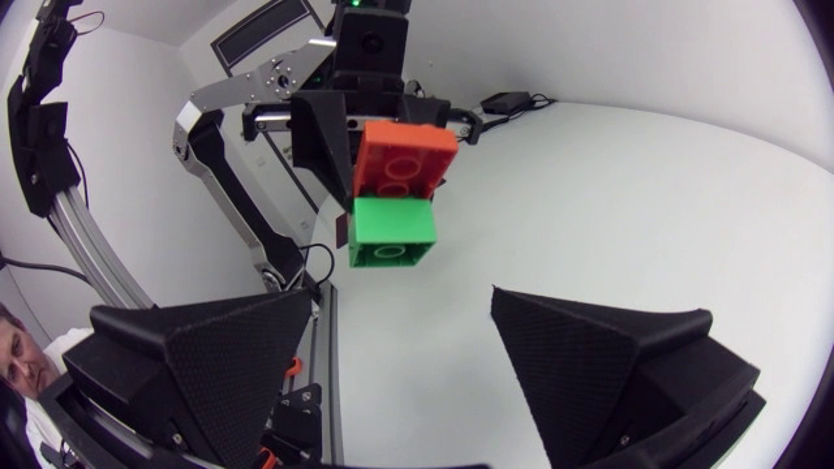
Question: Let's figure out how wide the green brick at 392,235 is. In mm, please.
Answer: around 32 millimeters

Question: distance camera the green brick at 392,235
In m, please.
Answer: around 0.108 meters

